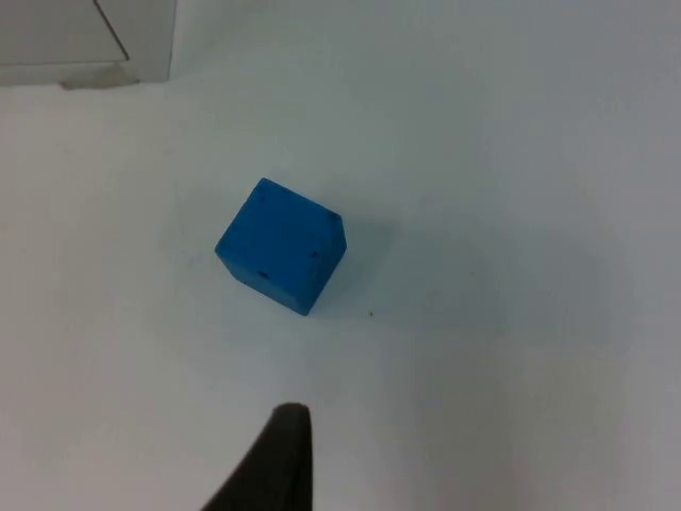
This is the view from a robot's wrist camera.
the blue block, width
about 0.064 meters
